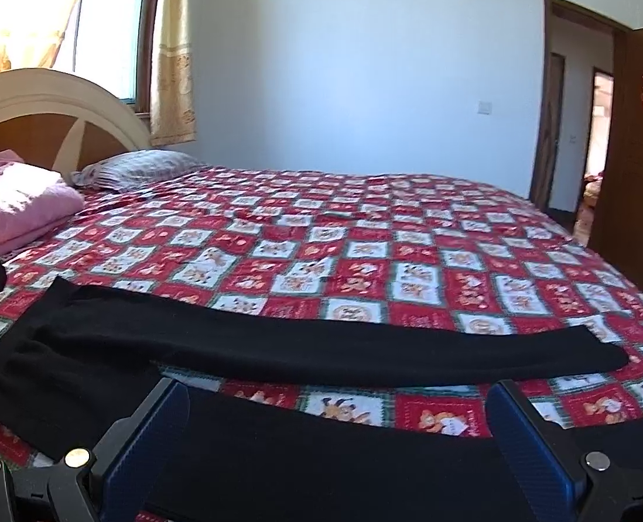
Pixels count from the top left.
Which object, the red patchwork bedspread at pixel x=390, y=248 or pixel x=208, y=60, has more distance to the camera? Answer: pixel x=208, y=60
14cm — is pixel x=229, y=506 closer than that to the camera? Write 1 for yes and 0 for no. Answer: 0
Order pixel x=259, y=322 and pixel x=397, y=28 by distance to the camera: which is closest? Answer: pixel x=259, y=322
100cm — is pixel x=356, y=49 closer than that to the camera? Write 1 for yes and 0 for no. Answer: 0
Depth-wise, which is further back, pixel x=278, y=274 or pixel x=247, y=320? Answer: pixel x=278, y=274
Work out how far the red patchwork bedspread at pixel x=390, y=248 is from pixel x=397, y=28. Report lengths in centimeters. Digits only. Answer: 209.9
